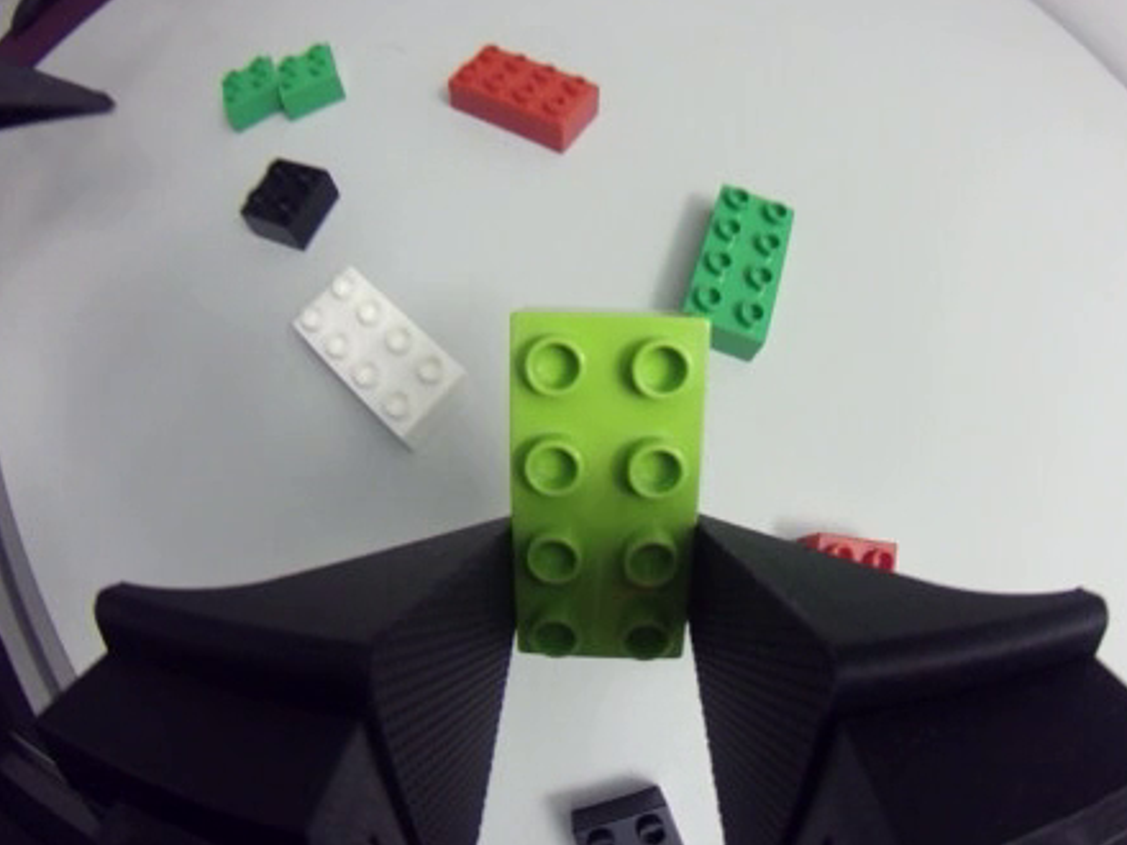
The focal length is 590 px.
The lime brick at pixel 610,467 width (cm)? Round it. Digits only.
3
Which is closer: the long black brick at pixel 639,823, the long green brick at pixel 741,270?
long black brick
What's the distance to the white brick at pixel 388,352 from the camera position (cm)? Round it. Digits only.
19
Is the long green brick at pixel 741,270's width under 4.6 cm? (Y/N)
Y
